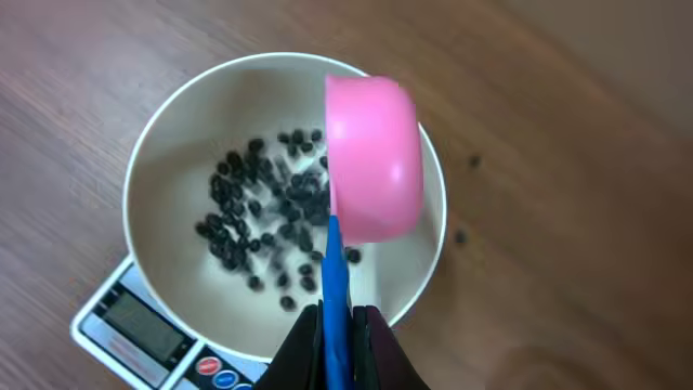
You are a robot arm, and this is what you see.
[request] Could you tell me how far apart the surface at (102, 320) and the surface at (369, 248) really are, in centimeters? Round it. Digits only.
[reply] 18
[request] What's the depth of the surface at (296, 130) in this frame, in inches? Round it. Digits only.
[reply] 10
